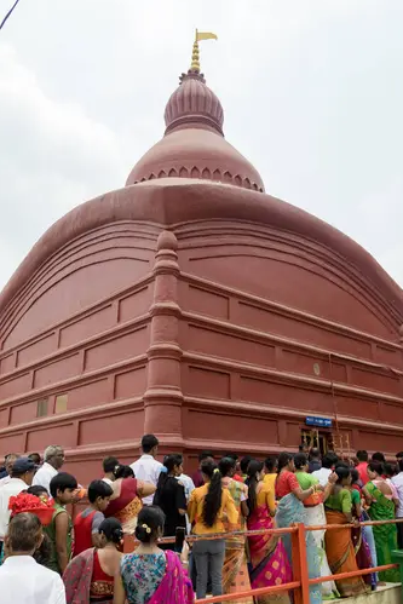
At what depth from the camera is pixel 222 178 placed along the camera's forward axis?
13667 millimetres

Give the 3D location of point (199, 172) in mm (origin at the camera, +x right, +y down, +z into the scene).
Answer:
(-64, -3460, 13669)

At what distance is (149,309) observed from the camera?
8907 mm

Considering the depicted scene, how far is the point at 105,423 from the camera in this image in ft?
30.4

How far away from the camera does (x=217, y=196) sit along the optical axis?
33.0ft

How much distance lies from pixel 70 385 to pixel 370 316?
7.58 m

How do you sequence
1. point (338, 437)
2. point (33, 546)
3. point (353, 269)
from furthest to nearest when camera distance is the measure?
point (353, 269), point (338, 437), point (33, 546)

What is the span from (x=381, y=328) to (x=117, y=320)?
23.6 feet

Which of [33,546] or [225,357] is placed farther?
[225,357]

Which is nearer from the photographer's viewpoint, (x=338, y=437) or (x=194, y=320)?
(x=194, y=320)

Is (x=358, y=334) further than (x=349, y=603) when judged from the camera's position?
Yes

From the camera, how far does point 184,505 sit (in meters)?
4.81

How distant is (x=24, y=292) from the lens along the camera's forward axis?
14305mm

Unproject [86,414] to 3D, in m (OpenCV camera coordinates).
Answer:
(-2.21, 2.16, 9.81)

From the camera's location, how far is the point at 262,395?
31.3 feet

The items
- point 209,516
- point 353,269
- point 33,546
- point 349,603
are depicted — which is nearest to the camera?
point 33,546

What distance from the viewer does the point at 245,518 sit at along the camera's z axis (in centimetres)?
493

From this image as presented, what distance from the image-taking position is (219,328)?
9278 millimetres

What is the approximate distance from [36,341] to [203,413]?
249 inches

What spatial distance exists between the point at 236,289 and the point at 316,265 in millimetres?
2803

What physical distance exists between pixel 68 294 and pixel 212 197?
171 inches

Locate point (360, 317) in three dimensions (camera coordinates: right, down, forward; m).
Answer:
(3.93, 0.39, 12.67)

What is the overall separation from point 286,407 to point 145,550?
24.1ft
